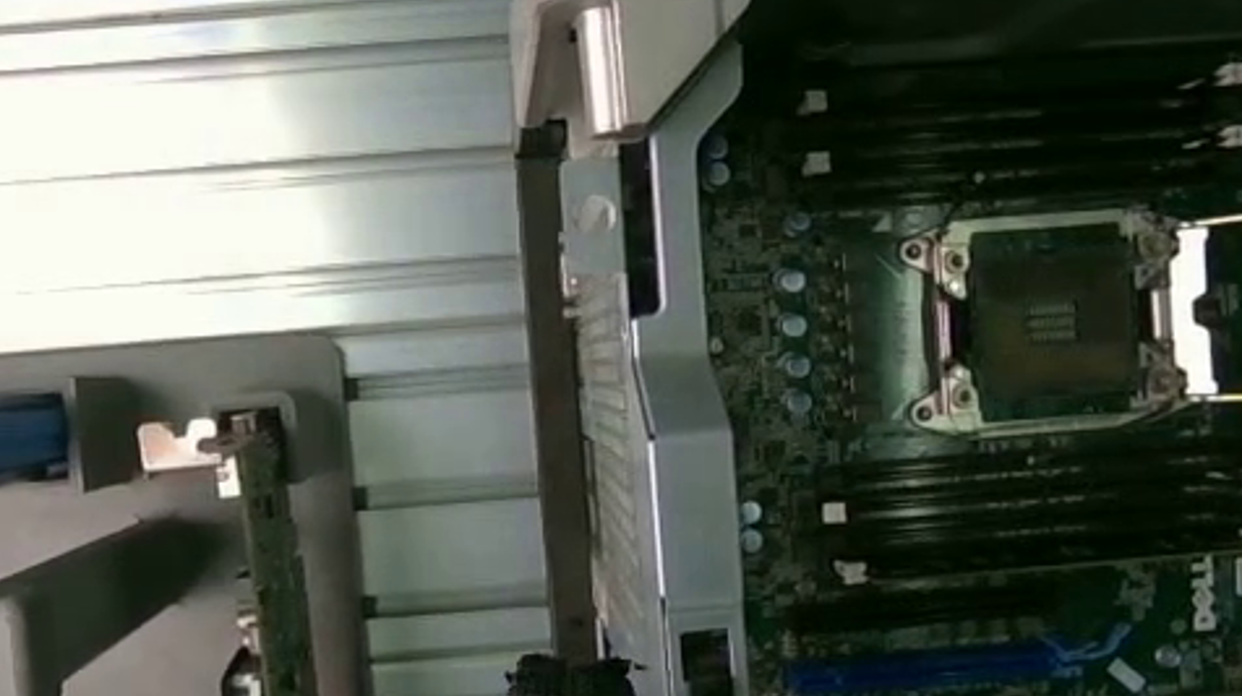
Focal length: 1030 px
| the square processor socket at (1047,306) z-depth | 352mm. |
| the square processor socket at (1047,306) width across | 82mm. |
